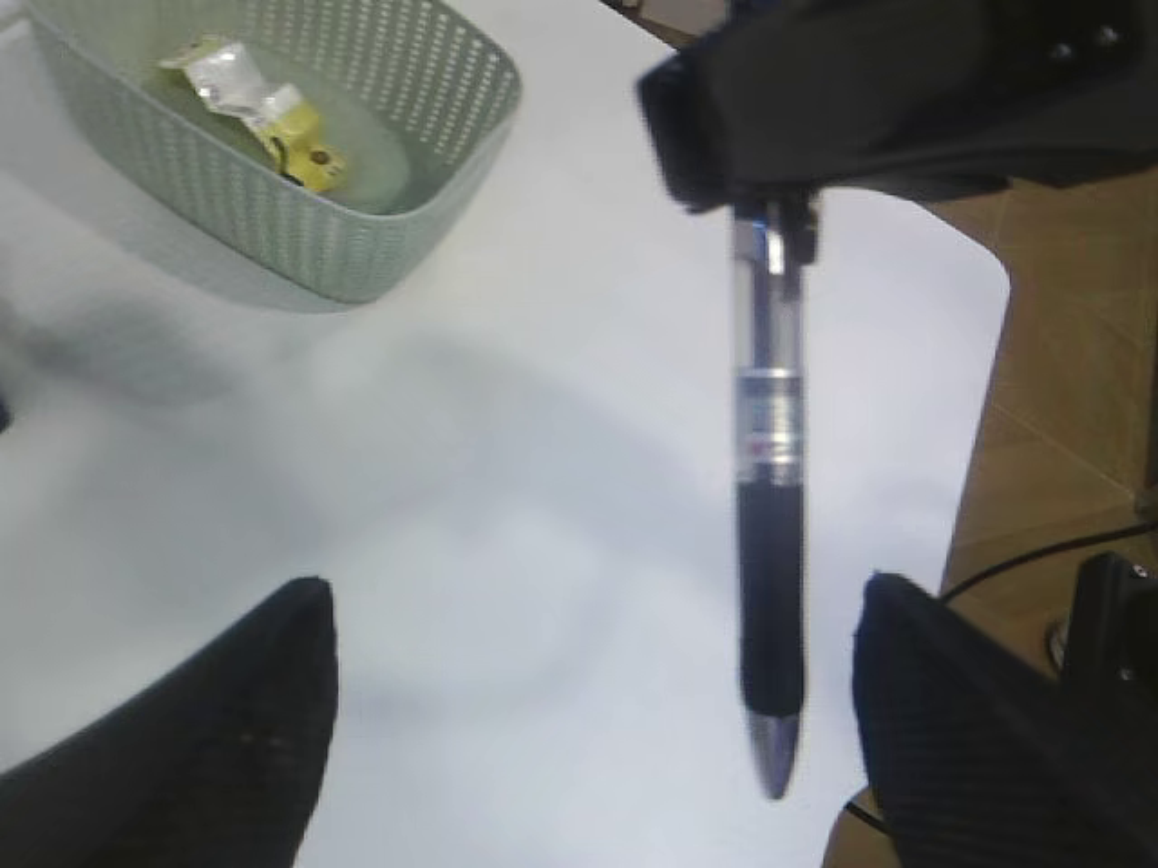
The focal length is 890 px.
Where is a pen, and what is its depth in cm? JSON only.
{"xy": [769, 230], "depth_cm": 13.4}
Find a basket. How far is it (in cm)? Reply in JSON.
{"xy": [417, 67], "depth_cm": 52.2}
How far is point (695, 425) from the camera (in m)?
0.516
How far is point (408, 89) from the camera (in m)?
0.536
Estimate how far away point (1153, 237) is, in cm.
242.6
